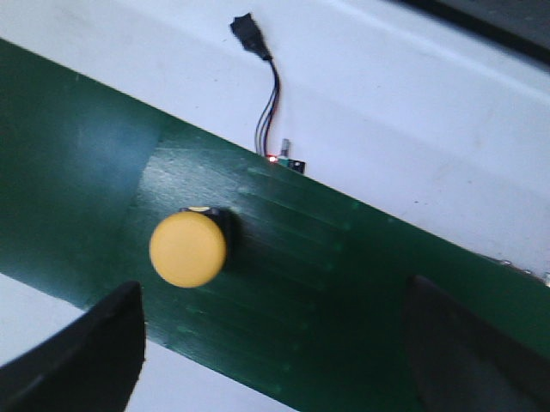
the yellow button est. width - 3 centimetres
